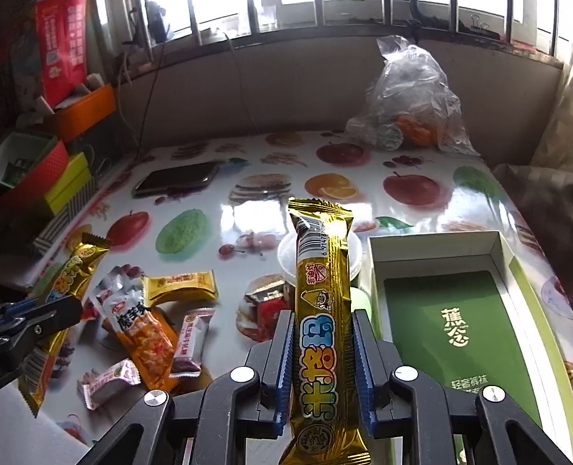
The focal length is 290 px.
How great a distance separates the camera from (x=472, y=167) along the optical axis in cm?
40.0

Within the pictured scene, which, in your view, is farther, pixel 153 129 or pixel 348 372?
pixel 153 129

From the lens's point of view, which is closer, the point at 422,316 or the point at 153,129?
the point at 422,316

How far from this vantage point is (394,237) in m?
0.262

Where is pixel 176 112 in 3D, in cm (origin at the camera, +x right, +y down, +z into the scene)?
(-27.1, -29.0, 62.4)

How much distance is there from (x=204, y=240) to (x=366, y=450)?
316 millimetres

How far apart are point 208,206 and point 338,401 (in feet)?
1.221

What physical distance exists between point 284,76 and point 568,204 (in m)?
0.650

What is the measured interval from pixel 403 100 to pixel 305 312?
430 millimetres

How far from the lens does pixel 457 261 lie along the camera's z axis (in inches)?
10.35

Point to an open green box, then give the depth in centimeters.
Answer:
(453, 319), 21.8 centimeters

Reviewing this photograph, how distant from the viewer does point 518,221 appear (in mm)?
291

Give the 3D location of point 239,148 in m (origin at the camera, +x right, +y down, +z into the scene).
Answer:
(-0.097, -0.170, 0.565)

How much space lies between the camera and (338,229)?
0.456 feet

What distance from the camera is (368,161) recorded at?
0.452 meters

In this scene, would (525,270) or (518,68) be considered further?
(518,68)

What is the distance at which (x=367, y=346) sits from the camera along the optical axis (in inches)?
3.49

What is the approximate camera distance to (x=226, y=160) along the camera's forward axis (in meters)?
0.533
